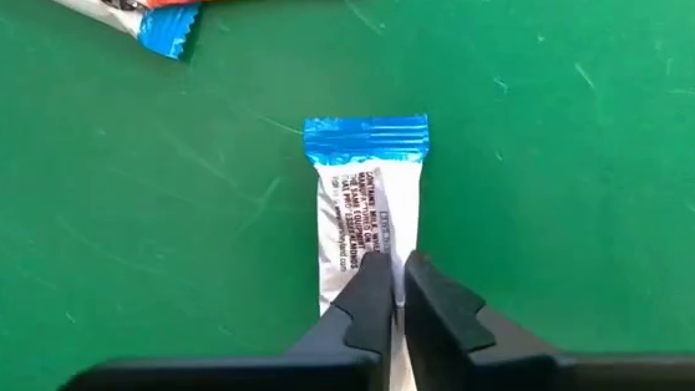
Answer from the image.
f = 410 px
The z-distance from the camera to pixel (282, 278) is 120 mm.
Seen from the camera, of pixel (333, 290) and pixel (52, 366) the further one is pixel (52, 366).
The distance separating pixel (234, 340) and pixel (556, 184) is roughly 104 mm.
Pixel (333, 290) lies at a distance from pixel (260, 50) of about 71 mm.
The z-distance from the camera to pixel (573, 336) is 108 mm.
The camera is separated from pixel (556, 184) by 106 mm.
